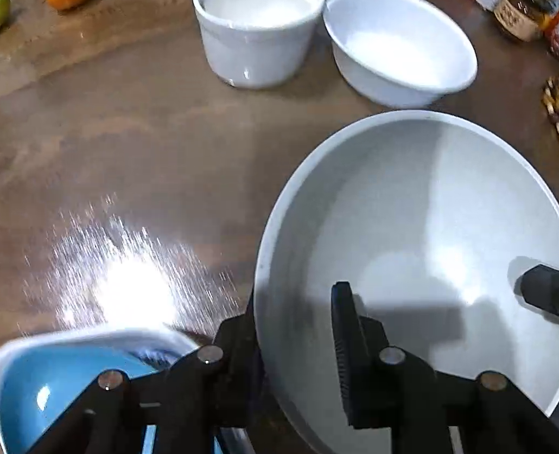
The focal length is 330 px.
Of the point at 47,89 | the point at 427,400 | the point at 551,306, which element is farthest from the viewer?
the point at 47,89

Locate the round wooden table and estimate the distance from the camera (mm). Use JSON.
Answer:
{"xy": [90, 135], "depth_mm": 203}

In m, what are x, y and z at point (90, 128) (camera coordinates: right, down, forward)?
(-0.138, -0.068, 0.205)

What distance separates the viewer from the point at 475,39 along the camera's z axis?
0.910ft

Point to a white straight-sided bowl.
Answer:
[258, 21]

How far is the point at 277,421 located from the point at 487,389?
0.126 metres

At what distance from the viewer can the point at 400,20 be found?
22.6cm

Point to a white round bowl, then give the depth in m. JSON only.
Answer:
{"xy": [399, 43], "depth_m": 0.238}

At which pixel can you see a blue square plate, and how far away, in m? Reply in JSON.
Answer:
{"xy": [63, 385], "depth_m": 0.138}

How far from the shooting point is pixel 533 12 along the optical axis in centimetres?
23.4

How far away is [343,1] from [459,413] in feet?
0.848

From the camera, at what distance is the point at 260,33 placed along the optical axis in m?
0.166

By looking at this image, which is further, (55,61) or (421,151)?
(55,61)

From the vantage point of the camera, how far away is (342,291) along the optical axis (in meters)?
0.113

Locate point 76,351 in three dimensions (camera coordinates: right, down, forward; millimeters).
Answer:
(-98, 60, 130)

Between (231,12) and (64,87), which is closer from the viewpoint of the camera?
(231,12)

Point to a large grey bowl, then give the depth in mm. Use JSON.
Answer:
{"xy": [421, 233], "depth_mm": 153}

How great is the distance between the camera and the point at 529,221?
124 millimetres

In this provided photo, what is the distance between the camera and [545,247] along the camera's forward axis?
118 mm

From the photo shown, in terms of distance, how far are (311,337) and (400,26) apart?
0.251 m

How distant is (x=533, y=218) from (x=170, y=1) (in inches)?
13.45

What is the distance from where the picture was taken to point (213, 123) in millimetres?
212
